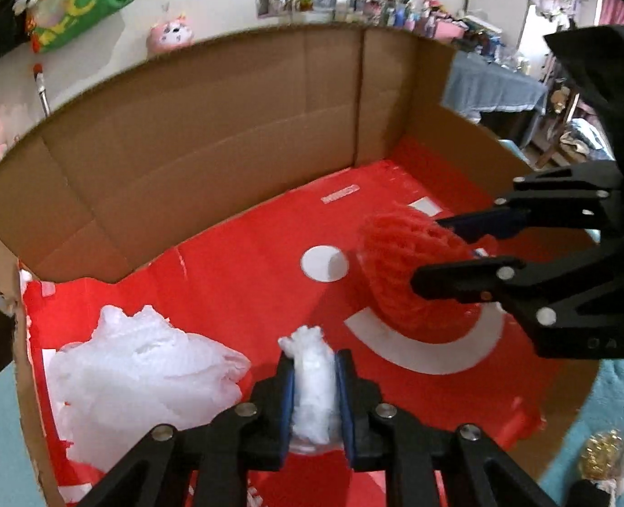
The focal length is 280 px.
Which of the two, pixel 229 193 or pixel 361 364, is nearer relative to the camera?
pixel 361 364

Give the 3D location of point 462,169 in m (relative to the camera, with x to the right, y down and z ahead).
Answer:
(0.134, -0.080, 0.218)

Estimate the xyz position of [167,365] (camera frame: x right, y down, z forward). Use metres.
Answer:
(-0.055, 0.041, 0.089)

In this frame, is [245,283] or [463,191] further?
[463,191]

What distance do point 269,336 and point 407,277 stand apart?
0.087 meters

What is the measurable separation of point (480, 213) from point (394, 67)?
14.9 cm

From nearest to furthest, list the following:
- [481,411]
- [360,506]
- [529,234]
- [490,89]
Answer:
1. [360,506]
2. [481,411]
3. [529,234]
4. [490,89]

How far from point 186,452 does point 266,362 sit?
0.311 feet

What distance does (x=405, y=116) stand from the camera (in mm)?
238

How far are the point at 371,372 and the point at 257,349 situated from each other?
0.223 ft

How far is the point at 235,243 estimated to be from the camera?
0.202 m

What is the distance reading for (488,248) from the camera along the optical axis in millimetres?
208

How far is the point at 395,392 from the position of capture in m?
0.138

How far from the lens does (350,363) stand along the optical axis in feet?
0.333

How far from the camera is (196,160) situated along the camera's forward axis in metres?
0.166

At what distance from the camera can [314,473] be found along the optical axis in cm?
11.1

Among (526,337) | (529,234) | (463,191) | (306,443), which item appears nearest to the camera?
(306,443)

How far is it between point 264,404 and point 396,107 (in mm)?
251

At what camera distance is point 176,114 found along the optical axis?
0.441ft

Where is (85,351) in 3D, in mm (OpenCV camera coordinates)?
(-90, 35, 77)

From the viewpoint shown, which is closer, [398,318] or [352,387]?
[352,387]

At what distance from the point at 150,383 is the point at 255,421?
0.150 ft

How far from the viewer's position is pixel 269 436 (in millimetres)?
65
